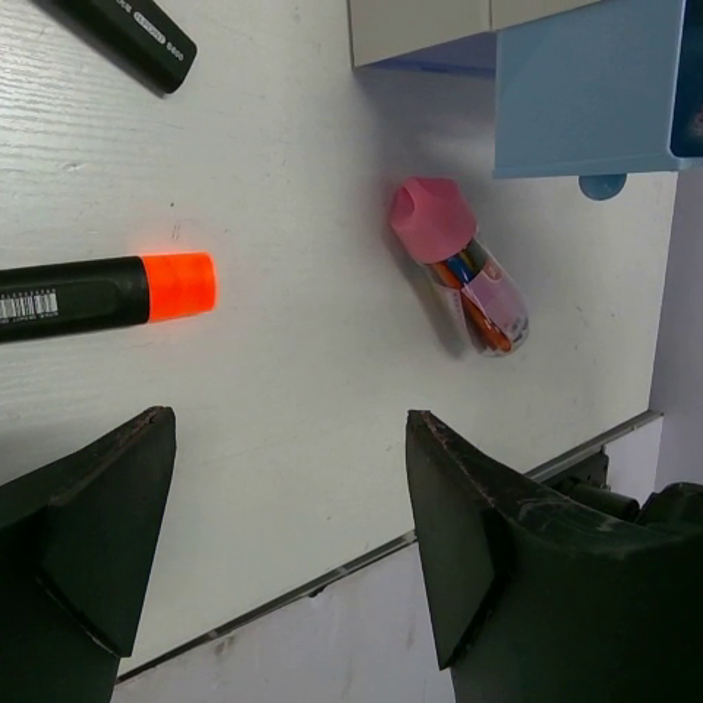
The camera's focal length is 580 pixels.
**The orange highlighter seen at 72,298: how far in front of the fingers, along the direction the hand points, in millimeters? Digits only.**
68

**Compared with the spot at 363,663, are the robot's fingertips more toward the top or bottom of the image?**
top

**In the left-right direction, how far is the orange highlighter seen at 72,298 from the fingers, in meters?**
0.082 to the left

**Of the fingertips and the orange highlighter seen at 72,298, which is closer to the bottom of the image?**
the fingertips

